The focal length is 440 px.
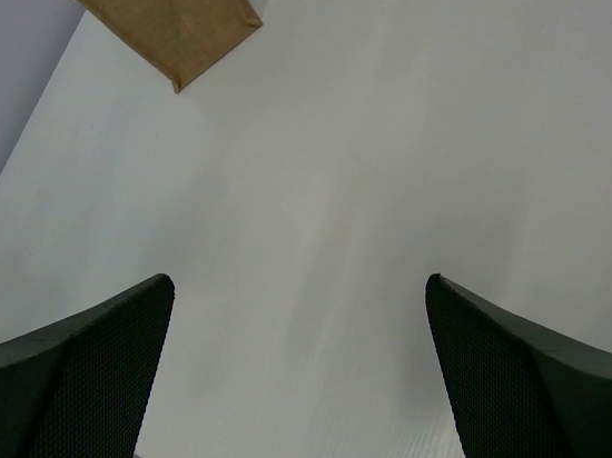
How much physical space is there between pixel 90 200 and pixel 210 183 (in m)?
0.197

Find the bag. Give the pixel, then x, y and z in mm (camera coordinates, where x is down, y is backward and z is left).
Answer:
(171, 9), at (-245, -483, 149)

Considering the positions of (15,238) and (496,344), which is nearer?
(496,344)

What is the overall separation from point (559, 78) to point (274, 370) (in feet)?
1.102

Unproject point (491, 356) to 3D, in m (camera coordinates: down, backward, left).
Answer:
(0.029, -0.099, -0.042)

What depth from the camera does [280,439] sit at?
1.146ft

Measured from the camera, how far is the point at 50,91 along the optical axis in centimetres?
70.7

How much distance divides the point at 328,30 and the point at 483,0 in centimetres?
15.8

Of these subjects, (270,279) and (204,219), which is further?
(204,219)

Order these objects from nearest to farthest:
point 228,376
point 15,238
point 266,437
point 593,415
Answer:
point 593,415 < point 266,437 < point 228,376 < point 15,238

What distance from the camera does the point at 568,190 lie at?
1.044 feet

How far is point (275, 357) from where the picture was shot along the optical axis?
376 millimetres

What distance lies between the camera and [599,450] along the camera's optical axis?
0.207 ft

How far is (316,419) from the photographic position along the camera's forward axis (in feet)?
1.122

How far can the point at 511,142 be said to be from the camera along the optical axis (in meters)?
0.348

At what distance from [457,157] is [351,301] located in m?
0.150

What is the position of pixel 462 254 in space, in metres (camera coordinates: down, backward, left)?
(0.019, -0.336, -0.121)

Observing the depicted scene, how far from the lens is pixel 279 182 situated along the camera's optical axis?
17.20 inches
